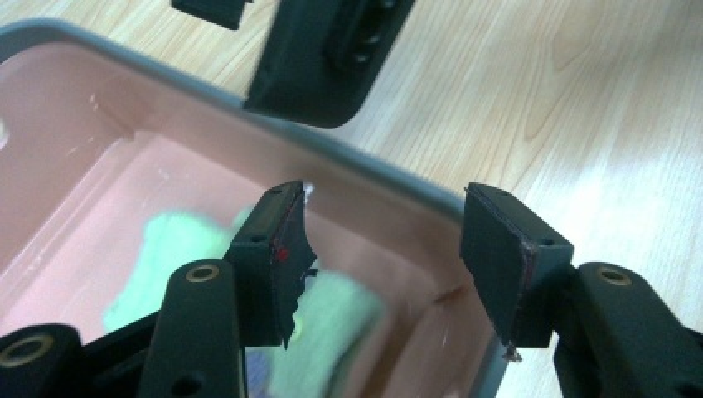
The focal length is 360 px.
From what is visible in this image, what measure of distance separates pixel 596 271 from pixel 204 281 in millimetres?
75

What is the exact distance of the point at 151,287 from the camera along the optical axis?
0.156 metres

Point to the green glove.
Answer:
[173, 249]

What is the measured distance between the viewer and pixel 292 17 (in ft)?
0.212

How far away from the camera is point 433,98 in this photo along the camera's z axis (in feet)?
0.791

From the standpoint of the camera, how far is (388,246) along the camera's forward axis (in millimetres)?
201

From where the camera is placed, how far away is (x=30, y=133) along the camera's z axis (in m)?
0.204

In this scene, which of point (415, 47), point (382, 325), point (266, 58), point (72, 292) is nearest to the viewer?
point (266, 58)

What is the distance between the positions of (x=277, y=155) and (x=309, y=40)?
10.1cm

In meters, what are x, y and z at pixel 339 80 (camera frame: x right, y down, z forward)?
(-0.003, -0.025, 0.076)

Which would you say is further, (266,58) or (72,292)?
(72,292)

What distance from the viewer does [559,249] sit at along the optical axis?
2.78 inches

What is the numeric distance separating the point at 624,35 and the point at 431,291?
0.223 metres

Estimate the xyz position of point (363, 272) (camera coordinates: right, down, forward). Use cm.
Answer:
(0.7, 4.1, 20.1)

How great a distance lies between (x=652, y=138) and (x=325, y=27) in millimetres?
240

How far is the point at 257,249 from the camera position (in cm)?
7.4

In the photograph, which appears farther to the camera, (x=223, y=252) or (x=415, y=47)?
(x=415, y=47)

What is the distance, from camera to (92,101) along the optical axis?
0.717ft
